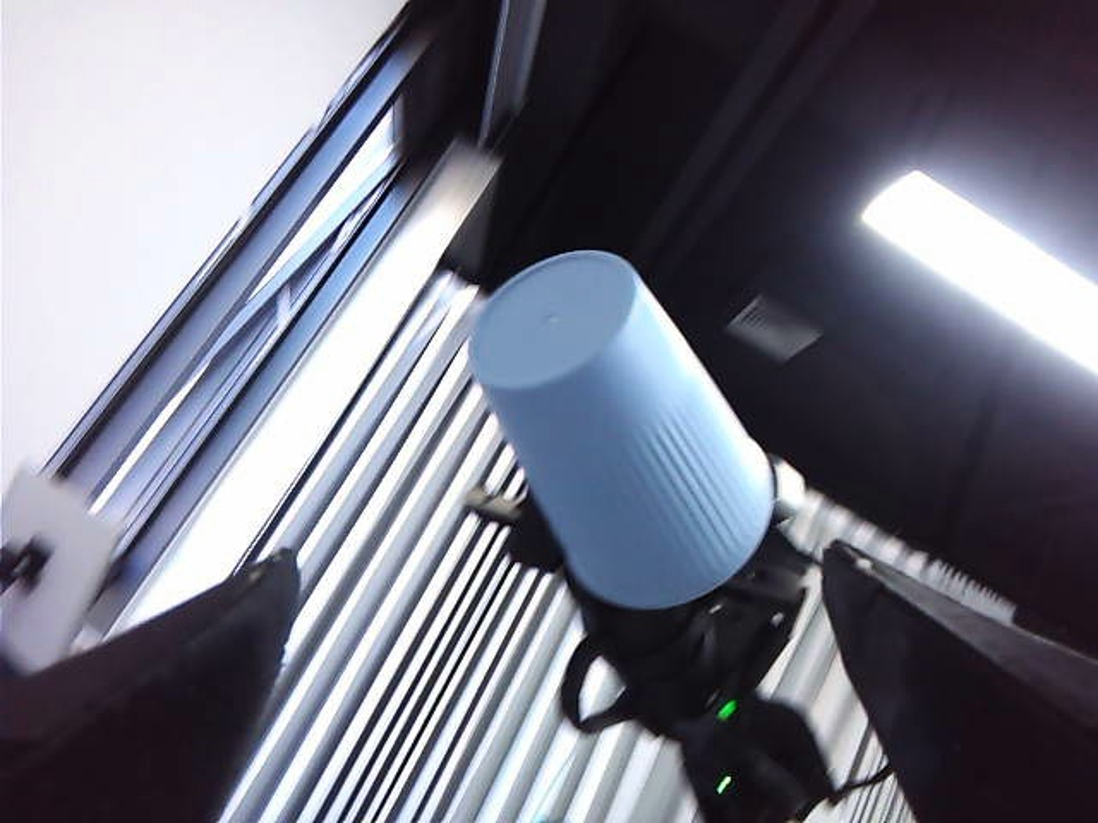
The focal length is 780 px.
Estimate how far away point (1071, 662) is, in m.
0.090
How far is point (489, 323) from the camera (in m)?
0.279
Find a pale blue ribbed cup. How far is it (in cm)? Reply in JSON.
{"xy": [649, 479], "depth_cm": 26.1}
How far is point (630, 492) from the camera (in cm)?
26.3
